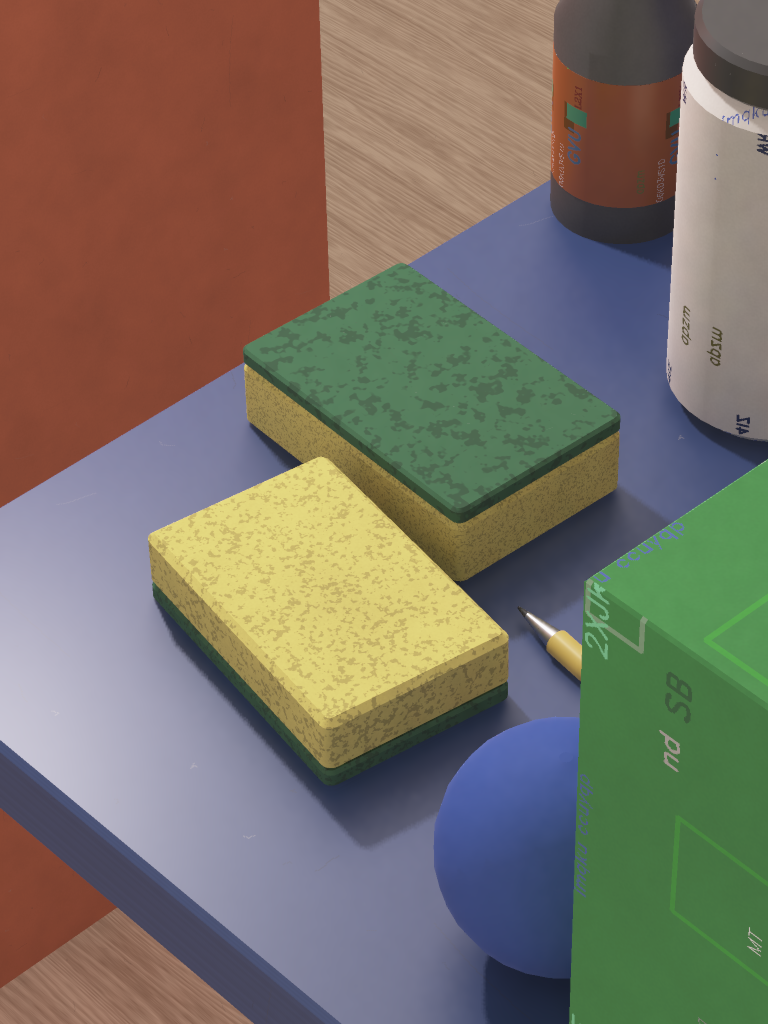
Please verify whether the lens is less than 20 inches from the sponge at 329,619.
nope
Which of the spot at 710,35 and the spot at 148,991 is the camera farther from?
the spot at 148,991
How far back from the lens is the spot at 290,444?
38.6 inches
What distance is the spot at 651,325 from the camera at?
40.5 inches
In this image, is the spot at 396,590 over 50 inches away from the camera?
nope
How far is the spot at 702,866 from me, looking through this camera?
26.6 inches
